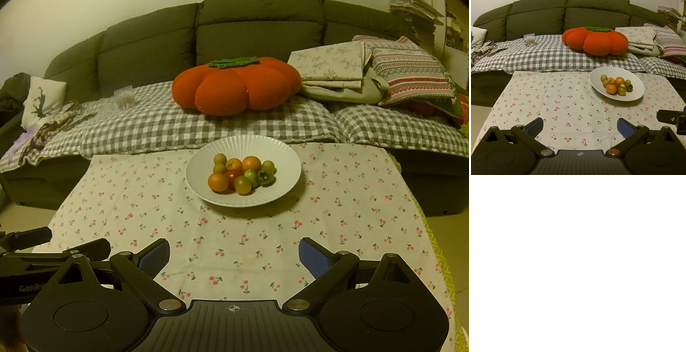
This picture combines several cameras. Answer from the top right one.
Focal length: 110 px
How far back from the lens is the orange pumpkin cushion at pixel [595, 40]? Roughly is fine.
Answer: It's about 0.48 m away.
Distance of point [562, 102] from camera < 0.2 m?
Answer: no
